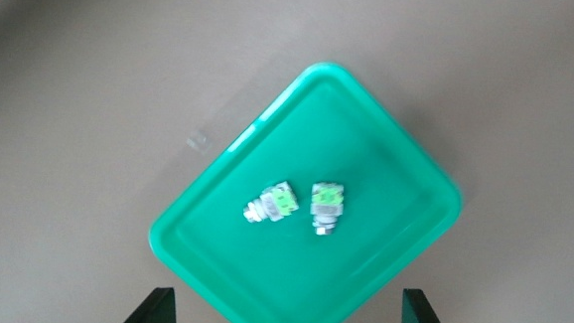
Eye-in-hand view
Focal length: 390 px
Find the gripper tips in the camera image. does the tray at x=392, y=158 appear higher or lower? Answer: The tray at x=392, y=158 is higher in the camera image.
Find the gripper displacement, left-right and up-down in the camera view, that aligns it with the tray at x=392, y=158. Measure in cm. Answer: Just 10.8 centimetres to the right and 2.5 centimetres up.
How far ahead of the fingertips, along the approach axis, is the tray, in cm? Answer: Around 32.6 centimetres to go.
